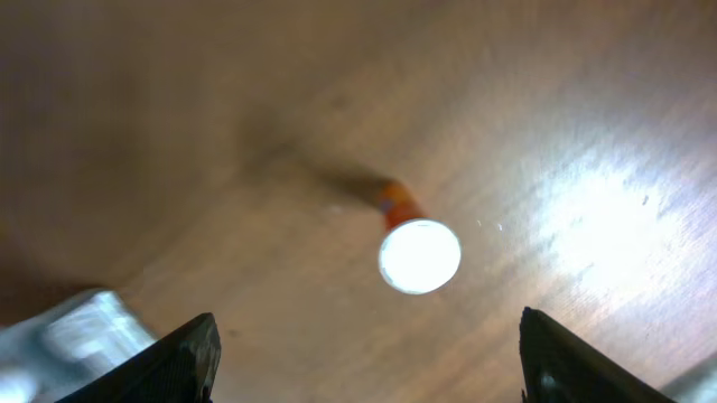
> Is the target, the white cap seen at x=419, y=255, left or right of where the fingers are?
right
